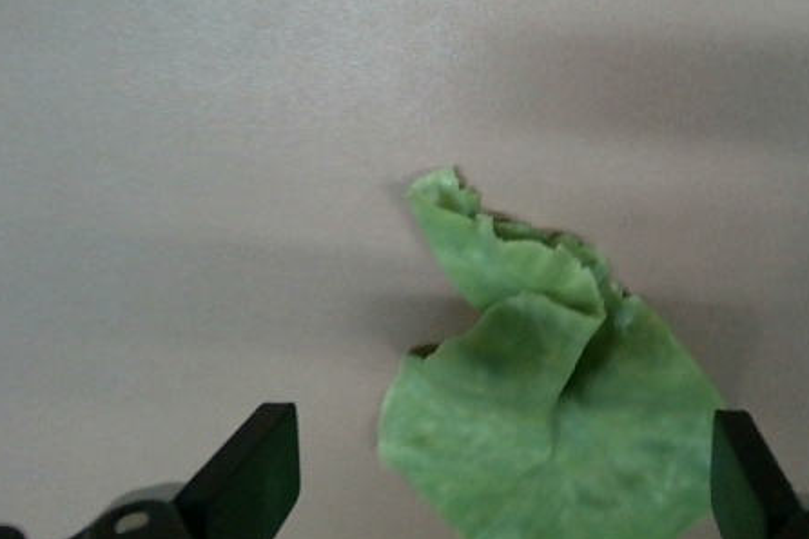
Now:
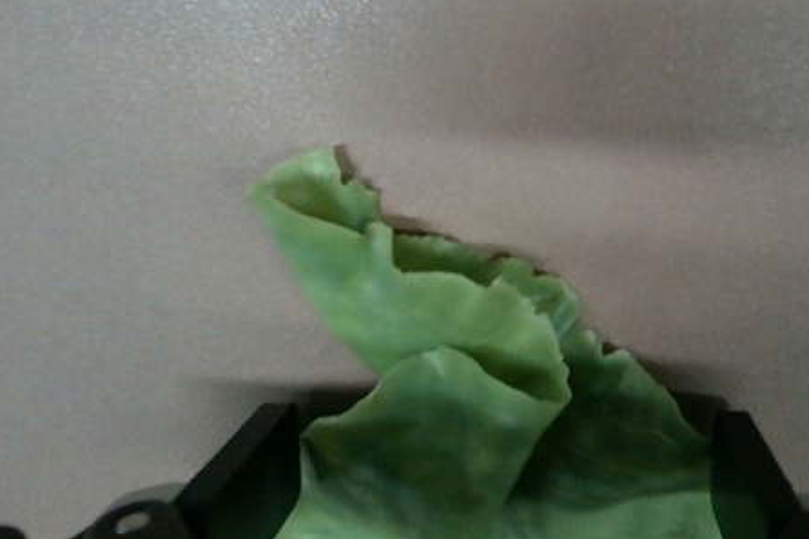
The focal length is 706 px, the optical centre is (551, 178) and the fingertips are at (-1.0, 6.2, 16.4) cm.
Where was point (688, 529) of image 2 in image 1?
[683, 415]
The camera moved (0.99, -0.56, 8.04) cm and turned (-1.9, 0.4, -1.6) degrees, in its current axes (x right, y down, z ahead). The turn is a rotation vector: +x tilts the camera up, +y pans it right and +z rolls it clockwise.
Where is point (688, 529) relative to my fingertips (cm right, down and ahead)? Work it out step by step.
In image 1: (683, 415)
Lens distortion: small
Corrected for the turn = (683, 415) rotated by (1.9, -0.4, 1.6) degrees = (670, 392)
Shift in y = 392 − 529 = -137 px
Pixels from centre = 392 − 178 = 214 px
Depth = (focal length × move down − pixels from centre × move ahead) / shift = (706 × (-0.56) − 214 × 8.04) / (-137) = (-395.36 − 1720.56) / (-137) = -2115.92 / (-137) = 15.4 cm
Right of the camera = (x − centre x) × depth / focal length = (688 − 551) × 15.4 / 706 = 3.0 cm
Down from the camera = (y − centre y) × depth / focal length = (529 − 178) × 15.4 / 706 = 7.7 cm
Offset = (right, down, depth) − fingertips = (3.0, 7.7, 15.4) − (-1.0, 6.2, 16.4) = (4.0, 1.5, -1.0) cm
Between the fingers? maybe
